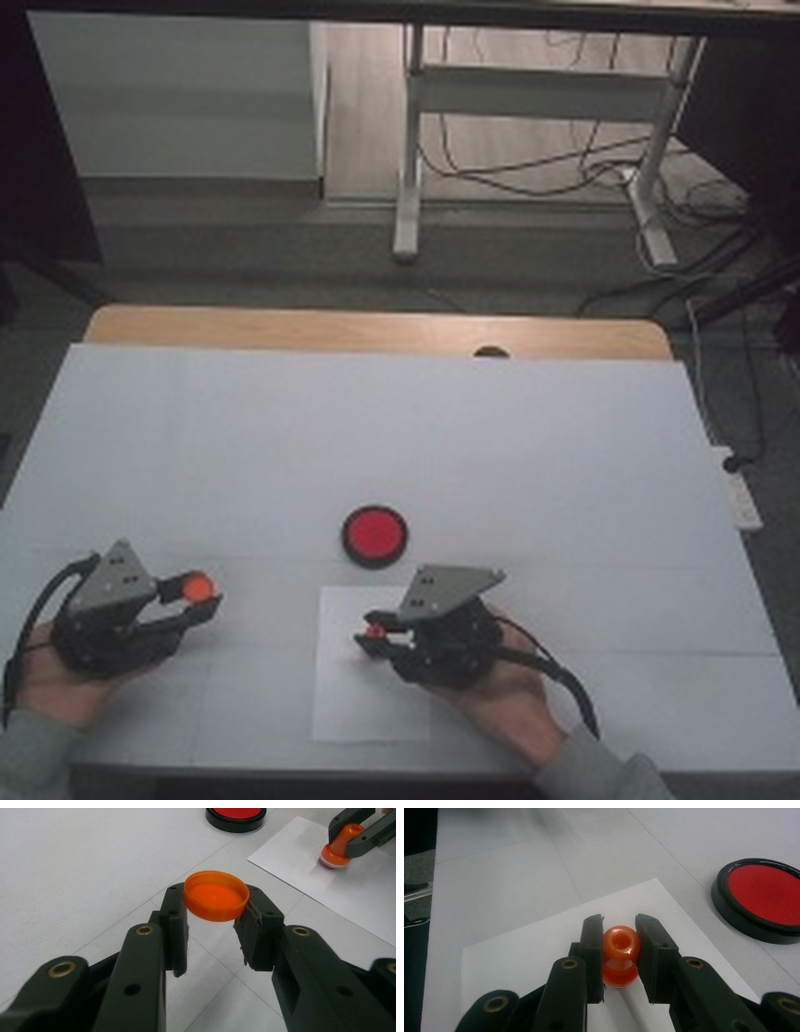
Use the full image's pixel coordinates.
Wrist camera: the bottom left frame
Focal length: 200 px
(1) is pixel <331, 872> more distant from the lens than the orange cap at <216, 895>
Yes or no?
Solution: Yes.
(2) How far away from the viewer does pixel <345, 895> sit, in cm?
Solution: 18cm or so.
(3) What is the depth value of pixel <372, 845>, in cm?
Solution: It's 16cm away.
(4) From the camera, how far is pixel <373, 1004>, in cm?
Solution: The camera is 5cm from pixel <373, 1004>.
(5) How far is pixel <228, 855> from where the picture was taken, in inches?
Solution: Approximately 8in.
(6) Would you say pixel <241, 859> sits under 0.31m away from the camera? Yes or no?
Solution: Yes.
